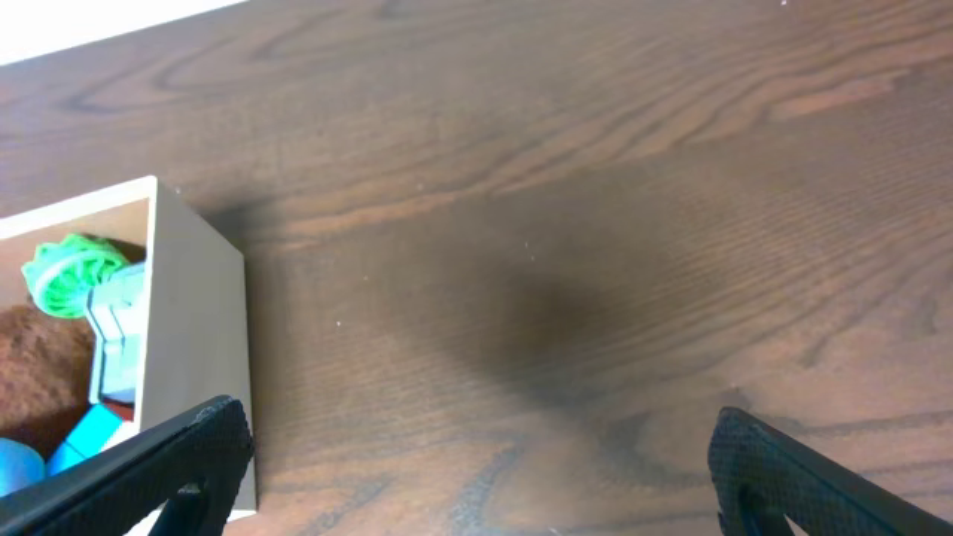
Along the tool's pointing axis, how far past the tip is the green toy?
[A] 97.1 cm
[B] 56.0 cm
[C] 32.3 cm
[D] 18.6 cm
[D] 18.6 cm
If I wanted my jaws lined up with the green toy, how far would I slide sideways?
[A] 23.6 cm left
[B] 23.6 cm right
[A] 23.6 cm left
